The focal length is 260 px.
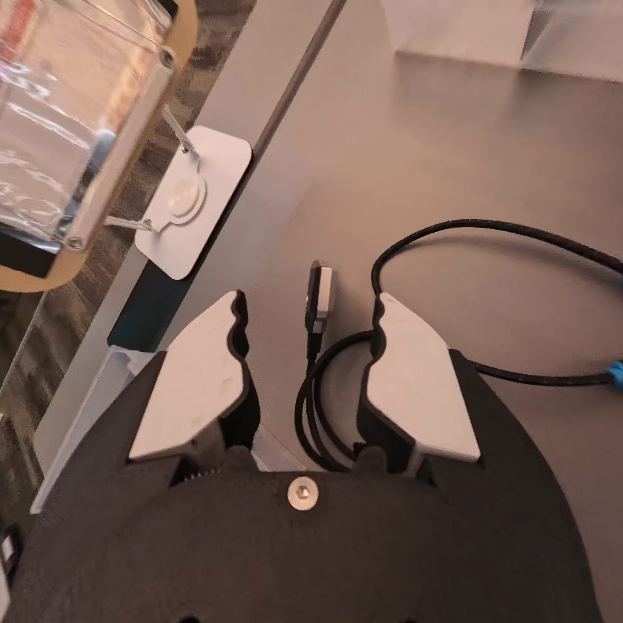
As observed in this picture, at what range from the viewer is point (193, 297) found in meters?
0.374

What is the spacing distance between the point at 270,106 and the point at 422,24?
0.661 ft

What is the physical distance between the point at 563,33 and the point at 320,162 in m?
0.218

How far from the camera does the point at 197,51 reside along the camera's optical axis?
1.732 m

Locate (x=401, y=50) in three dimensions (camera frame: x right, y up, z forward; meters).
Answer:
(0.101, 0.292, 0.292)

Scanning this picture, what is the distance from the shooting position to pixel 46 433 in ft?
1.587

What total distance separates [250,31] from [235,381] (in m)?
0.573

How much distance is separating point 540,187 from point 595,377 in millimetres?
154

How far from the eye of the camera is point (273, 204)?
0.338m

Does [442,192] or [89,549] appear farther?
[442,192]

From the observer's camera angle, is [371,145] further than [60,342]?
No

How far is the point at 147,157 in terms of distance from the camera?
1.817m

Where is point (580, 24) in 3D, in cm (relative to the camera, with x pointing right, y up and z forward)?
(19.5, 20.8, 18.9)

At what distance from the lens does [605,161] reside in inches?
7.98

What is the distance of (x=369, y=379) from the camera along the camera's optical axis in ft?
0.257

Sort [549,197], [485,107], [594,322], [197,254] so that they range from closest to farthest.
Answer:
[594,322] → [549,197] → [485,107] → [197,254]

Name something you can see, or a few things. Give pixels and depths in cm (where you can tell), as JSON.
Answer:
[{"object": "clear acrylic panel", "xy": [50, 111]}, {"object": "thin black lead", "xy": [472, 225], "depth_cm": 22.1}, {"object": "small grey switch", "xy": [322, 293], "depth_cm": 19.1}, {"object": "grey table", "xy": [421, 168], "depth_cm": 26.3}]

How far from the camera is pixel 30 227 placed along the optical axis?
243 millimetres
